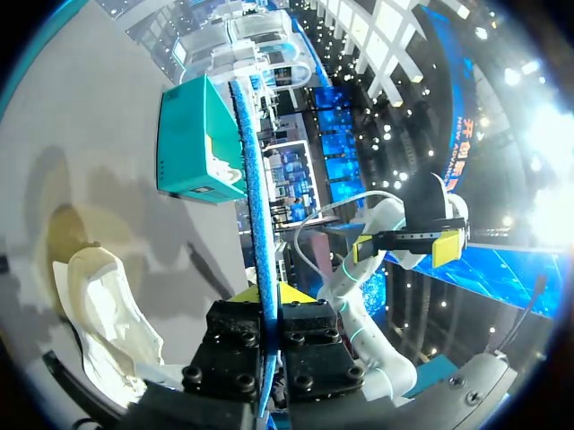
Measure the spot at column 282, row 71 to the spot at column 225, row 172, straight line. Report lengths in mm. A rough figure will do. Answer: Looks like 6053 mm.
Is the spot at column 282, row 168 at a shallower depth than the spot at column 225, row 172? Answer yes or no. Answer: No.
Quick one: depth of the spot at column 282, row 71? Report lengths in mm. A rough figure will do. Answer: Roughly 4729 mm.
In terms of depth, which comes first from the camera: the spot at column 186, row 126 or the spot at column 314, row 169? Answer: That's the spot at column 186, row 126.
